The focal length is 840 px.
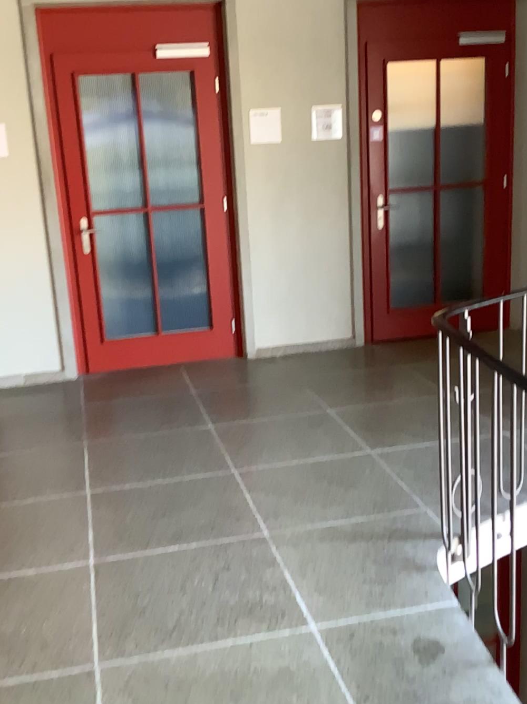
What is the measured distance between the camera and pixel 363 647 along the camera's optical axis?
8.52ft

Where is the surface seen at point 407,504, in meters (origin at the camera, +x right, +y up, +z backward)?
(0.60, -0.64, -3.54)

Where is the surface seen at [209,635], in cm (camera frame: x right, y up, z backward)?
(-17, -90, -270)

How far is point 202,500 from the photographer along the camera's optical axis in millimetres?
3670

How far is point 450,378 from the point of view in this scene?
284cm

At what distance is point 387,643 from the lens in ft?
8.56

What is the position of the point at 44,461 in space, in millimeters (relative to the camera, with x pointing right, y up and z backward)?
(-1100, -546, -4213)

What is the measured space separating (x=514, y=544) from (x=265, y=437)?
212 cm

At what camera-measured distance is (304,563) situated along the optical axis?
10.2ft

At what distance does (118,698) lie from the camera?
2411 millimetres

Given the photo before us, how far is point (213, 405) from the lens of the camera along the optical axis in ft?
16.0

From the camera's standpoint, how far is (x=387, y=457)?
404cm

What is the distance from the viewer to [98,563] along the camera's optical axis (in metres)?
3.17
